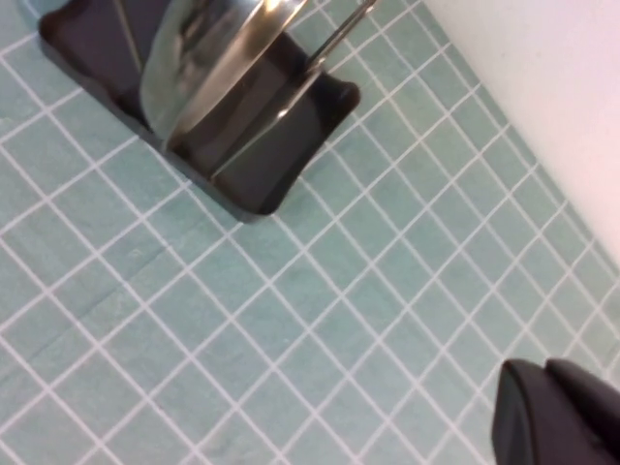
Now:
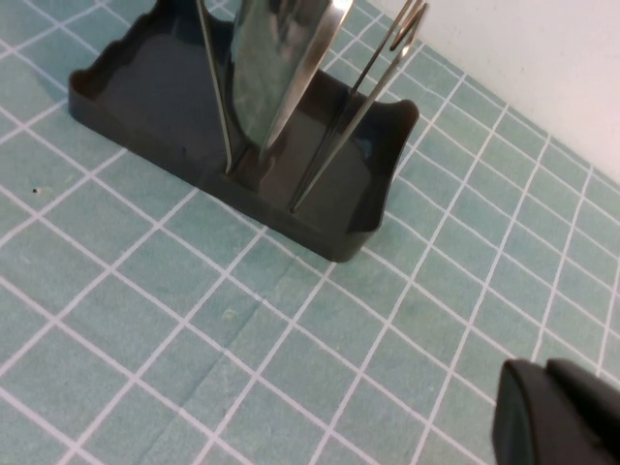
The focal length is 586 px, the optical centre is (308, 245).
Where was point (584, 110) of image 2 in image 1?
[544, 113]
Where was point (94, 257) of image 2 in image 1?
[35, 187]
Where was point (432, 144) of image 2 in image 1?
[380, 119]
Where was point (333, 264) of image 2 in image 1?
[239, 225]
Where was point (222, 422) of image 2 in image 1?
[107, 336]
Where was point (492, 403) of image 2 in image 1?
[334, 361]
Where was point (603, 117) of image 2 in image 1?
[558, 125]
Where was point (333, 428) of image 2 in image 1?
[194, 356]
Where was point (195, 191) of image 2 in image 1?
[134, 138]
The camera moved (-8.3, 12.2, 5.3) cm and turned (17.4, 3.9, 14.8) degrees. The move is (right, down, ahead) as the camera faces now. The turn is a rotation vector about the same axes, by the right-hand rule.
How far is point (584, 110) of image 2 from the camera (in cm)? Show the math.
Same point in image 1: (544, 113)
Lens distortion: small
With the camera's turn undone = (544, 113) rotated by (-17.4, -3.9, -14.8) degrees = (475, 245)
Shift in y = 245 − 110 = 135 px
Pixels from centre = 245 − 245 = 0 px
Depth = (focal length × move down − pixels from centre × move ahead) / shift = (586 × 12.2 − 0 × 5.3) / 135 = (7149.2 − 0) / 135 = 7149.2 / 135 = 53.0 cm
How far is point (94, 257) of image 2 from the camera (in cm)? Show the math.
Same point in image 1: (35, 187)
Lens distortion: small
With the camera's turn undone = (35, 187) rotated by (-17.4, -3.9, -14.8) degrees = (-8, 450)
Shift in y = 450 − 257 = 193 px
Pixels from centre = 450 − 245 = 205 px
Depth = (focal length × move down − pixels from centre × move ahead) / shift = (586 × 12.2 − 205 × 5.3) / 193 = (7149.2 − 1086.5) / 193 = 6062.7 / 193 = 31.4 cm
